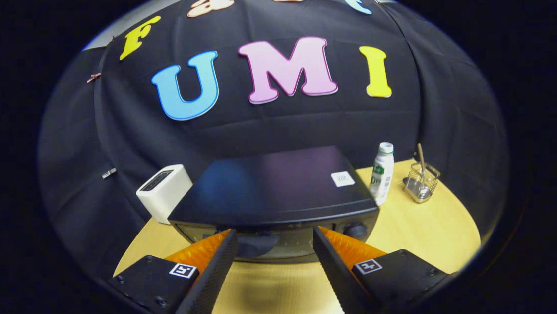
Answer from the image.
The 3D distance between the white box-shaped appliance at (164, 192) and the spot at (207, 263) comes to 0.447 m.
The black toaster oven at (277, 188) appears at a camera distance of 0.245 m.
From the viewpoint of this photo, the spot at (299, 57) is 0.568 m away.
Measured point to point, the black toaster oven at (277, 188) and the spot at (251, 121) are 0.499 m apart.
The estimated depth of the spot at (231, 234) from the camera is 0.128 m.
Comparing the spot at (188, 76) and the spot at (386, 106), the more distant object is the spot at (386, 106).
